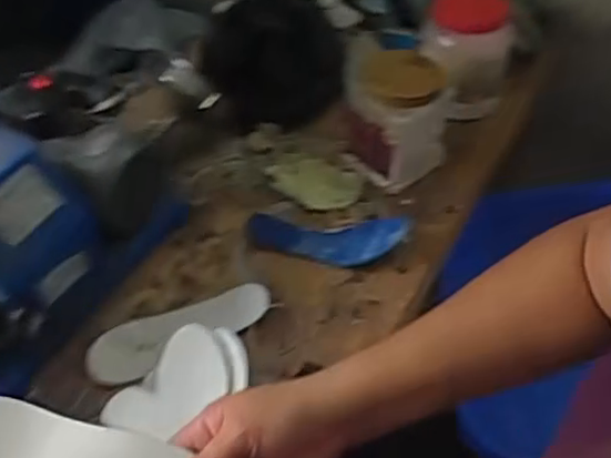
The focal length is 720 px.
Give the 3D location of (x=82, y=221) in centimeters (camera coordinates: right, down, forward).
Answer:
(-27.6, -0.9, 90.3)

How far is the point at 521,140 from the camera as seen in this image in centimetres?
129.7

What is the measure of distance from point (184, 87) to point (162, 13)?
688 mm

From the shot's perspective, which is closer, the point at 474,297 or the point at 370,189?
the point at 474,297

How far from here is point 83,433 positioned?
489 millimetres

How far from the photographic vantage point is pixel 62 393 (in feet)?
2.910

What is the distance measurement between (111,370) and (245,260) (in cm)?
23.9

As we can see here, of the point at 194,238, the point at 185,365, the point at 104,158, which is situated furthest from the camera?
the point at 194,238

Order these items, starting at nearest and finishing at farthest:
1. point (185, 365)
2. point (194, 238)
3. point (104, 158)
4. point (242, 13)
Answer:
point (185, 365) → point (104, 158) → point (194, 238) → point (242, 13)

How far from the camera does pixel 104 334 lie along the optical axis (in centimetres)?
89.1

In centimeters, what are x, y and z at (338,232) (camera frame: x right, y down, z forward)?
(4.8, 0.5, 104.3)

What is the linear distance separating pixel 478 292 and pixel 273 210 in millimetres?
609

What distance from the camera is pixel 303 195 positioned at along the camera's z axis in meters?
1.100

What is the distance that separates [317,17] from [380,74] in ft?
0.769

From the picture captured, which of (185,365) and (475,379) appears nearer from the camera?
(475,379)

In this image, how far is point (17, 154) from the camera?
86.2cm

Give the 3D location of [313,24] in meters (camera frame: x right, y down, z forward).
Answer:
(0.014, -0.357, 1.270)

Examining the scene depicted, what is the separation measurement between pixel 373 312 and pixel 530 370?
17.94 inches

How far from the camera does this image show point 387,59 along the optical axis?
111.4 centimetres

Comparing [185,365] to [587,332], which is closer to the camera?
[587,332]

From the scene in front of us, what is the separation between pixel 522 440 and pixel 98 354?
22.81 inches

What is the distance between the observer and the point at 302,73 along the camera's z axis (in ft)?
4.051

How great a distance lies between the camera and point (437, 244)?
3.335 feet
